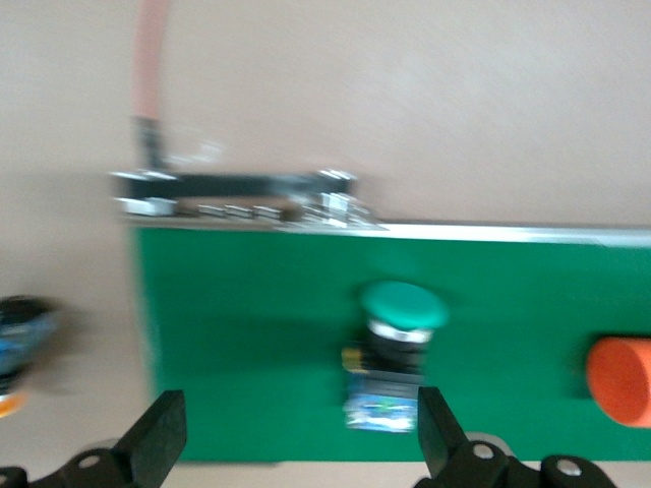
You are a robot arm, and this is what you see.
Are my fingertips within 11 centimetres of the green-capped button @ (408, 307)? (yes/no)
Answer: Yes.
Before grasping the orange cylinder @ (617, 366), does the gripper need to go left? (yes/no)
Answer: No.
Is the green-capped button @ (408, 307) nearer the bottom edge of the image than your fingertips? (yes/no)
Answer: No.
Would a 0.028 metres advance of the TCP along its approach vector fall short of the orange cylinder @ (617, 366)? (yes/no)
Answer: Yes.
